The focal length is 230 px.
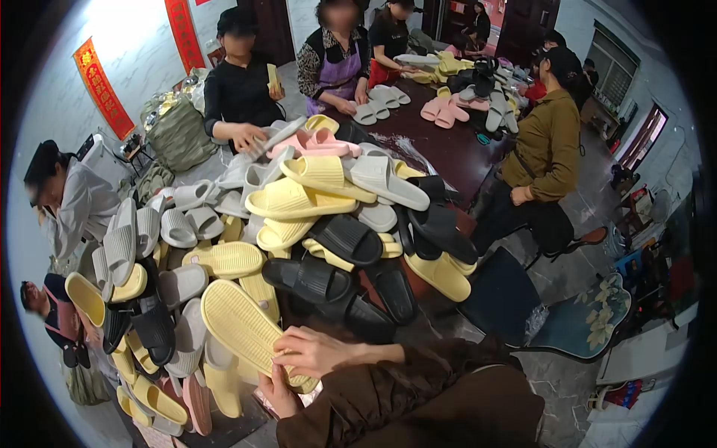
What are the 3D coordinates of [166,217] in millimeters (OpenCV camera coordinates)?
(-531, -15, 467)

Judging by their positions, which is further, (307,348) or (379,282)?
(379,282)

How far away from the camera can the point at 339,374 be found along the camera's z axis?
259 mm

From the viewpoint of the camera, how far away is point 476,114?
1.22 m

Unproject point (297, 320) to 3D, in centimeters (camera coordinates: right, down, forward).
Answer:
(-18.7, 29.8, 63.9)

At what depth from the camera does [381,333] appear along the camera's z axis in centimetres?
60.3

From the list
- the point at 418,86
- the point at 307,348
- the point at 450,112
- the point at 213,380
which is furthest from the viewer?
the point at 418,86

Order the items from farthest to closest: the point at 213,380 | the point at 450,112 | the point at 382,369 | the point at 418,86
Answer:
the point at 418,86 → the point at 450,112 → the point at 213,380 → the point at 382,369

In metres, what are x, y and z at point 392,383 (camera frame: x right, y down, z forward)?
(0.043, 0.198, 0.230)

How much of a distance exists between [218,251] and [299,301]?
28.8 cm

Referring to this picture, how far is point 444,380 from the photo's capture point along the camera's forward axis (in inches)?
8.24

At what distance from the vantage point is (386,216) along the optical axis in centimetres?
62.7

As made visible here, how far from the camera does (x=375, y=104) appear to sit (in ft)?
4.08

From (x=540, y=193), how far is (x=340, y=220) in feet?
2.42

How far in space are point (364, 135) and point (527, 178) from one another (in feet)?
2.37

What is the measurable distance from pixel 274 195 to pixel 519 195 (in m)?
0.91

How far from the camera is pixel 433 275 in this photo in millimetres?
644

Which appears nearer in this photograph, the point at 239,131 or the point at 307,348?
the point at 307,348

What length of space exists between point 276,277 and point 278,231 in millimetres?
169

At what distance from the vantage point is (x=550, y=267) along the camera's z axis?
147.0cm

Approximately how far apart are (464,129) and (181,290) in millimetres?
1630

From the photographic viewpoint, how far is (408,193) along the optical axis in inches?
24.59

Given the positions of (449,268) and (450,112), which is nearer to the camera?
(449,268)
